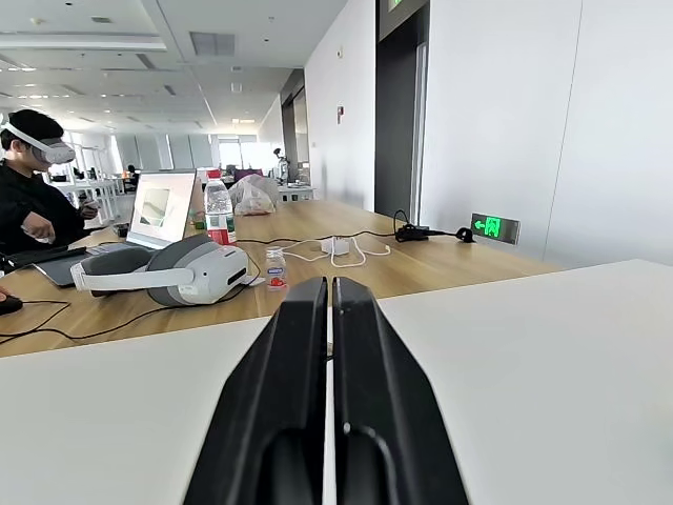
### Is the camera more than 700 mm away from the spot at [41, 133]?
Yes

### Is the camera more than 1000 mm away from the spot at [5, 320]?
No

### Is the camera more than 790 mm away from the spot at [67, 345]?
No

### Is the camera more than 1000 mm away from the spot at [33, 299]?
No

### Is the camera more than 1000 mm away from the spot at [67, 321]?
No

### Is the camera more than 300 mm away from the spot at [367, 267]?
Yes

